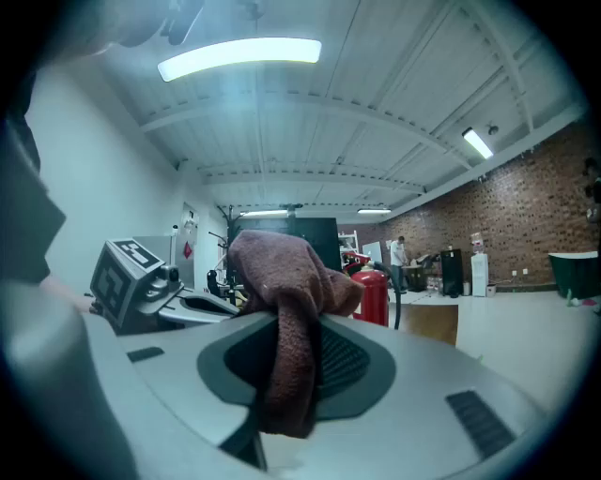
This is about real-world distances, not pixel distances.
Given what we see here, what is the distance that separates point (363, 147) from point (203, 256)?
3453mm

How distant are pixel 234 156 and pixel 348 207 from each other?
3.685 meters

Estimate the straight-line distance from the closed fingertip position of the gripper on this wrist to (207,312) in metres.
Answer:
0.116

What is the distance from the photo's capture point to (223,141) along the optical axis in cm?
169.3

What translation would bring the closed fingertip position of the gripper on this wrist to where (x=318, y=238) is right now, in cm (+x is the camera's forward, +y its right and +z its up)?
(145.9, 22.0, 3.9)

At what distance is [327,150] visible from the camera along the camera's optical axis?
7.003 ft

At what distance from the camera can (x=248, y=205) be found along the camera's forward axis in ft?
13.152

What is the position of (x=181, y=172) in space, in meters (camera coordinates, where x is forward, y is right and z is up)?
(1.768, -1.893, 1.052)

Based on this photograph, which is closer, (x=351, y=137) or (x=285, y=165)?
(x=351, y=137)

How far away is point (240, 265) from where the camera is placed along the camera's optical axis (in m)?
0.110

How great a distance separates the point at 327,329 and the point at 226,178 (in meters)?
3.038

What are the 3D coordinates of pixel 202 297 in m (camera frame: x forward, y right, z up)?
(0.162, -0.132, -0.082)

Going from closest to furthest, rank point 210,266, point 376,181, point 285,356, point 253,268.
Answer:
point 285,356
point 253,268
point 210,266
point 376,181

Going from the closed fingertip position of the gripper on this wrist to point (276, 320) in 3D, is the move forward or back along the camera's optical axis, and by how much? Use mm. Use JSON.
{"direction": "back", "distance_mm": 21}

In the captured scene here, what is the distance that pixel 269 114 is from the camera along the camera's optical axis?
1.402m

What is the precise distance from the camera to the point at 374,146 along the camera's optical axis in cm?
200.1

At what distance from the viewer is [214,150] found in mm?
1820

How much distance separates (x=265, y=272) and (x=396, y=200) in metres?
5.384

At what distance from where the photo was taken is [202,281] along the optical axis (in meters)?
2.242

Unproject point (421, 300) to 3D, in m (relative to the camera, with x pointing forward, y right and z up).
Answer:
(2.491, 2.774, -1.446)

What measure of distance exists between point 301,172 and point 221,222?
2.393m

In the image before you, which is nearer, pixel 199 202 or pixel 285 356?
pixel 285 356

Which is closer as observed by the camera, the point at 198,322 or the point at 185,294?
the point at 198,322

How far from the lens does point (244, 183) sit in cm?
258.3

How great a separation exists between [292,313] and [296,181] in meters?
2.834

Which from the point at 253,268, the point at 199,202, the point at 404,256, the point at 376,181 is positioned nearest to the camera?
the point at 253,268

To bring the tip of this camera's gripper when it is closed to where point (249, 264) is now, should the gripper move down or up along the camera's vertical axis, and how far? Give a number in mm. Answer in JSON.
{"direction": "up", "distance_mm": 31}
